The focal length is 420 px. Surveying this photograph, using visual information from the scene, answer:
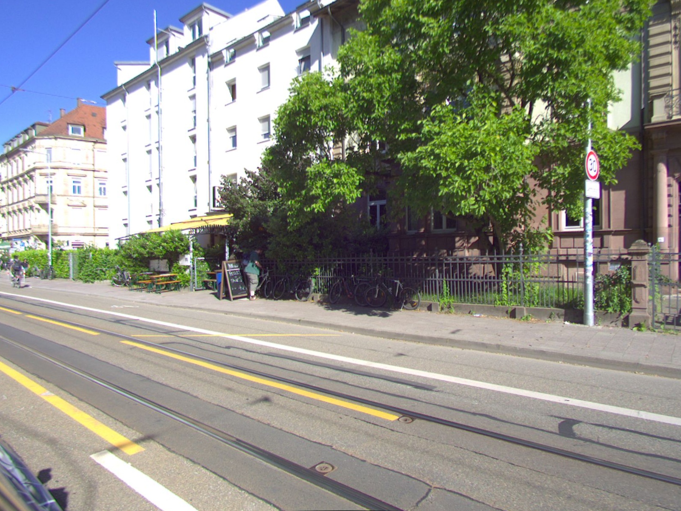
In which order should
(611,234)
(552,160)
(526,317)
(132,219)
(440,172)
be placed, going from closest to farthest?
(440,172), (526,317), (552,160), (611,234), (132,219)

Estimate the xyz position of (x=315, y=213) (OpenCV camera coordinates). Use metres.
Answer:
(-0.77, -1.27, 13.33)

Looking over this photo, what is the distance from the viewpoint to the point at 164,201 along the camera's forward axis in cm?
3192

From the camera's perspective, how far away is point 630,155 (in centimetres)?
875

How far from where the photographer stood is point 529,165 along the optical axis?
7.49 meters

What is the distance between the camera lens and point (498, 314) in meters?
9.97

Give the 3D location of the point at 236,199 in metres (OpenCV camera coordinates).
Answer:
(-3.88, -2.05, 15.92)

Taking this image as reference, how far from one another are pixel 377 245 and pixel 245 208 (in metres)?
5.45

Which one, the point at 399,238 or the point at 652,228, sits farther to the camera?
the point at 399,238

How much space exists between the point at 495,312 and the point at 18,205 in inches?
2642

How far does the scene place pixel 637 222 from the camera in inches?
517

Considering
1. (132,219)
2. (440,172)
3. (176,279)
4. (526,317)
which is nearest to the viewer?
(440,172)

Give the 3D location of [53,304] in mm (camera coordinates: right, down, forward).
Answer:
(-9821, 1631, 14749)

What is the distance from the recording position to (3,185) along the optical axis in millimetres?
61568

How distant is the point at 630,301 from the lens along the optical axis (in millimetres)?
8386

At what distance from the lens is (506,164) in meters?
7.82

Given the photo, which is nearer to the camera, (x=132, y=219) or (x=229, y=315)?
(x=229, y=315)

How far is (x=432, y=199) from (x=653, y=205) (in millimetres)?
8187

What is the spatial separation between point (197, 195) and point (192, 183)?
1477mm

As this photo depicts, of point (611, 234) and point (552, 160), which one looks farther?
point (611, 234)

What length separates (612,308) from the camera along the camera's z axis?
338 inches

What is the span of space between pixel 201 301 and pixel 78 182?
46.7 metres

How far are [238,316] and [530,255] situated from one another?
847 cm
